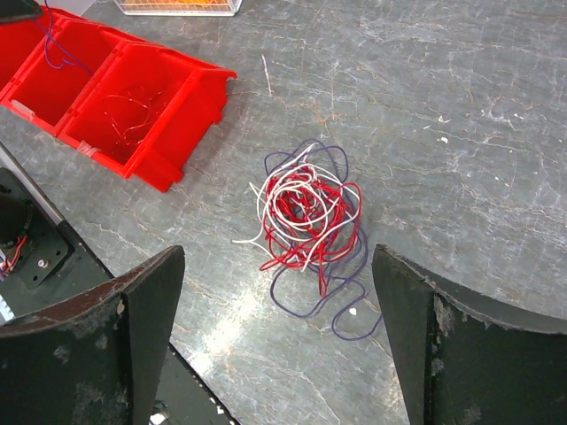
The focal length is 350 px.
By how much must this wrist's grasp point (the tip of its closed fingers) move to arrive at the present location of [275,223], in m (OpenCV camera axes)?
(-0.004, -0.007, 0.222)

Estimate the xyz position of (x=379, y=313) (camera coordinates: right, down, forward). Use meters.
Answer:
(0.092, 0.095, 0.325)

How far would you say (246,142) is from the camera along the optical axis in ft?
1.375

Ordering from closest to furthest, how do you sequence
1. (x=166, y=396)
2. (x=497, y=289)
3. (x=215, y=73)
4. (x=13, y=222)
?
(x=497, y=289) < (x=166, y=396) < (x=215, y=73) < (x=13, y=222)

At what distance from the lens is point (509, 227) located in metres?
0.322

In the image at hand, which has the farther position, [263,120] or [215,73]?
[263,120]

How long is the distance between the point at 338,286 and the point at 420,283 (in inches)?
9.52

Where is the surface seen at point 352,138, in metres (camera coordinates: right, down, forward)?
(0.079, -0.084, 0.388)

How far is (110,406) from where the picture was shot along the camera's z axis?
8.5cm

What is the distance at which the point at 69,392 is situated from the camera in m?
0.069

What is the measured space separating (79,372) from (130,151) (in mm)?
424

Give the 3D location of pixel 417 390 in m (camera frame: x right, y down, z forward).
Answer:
(0.041, 0.053, 0.102)

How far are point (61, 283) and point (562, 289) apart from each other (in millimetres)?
522

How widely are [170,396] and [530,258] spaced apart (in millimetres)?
367

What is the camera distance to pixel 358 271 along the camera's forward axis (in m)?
0.341

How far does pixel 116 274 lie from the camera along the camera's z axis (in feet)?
1.327

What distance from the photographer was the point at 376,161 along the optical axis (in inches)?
14.69

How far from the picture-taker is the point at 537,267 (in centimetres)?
30.6

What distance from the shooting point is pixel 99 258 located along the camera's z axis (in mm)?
416

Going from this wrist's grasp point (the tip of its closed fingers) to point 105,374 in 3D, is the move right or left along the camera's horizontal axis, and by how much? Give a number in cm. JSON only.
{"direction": "left", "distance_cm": 4.0}

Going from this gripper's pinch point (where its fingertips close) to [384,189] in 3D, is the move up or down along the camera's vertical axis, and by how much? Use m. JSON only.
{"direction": "up", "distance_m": 0.043}

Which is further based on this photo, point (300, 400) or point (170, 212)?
point (170, 212)

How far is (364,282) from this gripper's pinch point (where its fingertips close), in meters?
0.211

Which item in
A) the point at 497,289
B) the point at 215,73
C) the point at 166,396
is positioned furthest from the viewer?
the point at 215,73

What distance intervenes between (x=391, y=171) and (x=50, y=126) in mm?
388

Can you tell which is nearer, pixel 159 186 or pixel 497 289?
pixel 497 289

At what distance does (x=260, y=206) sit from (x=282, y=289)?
95 millimetres
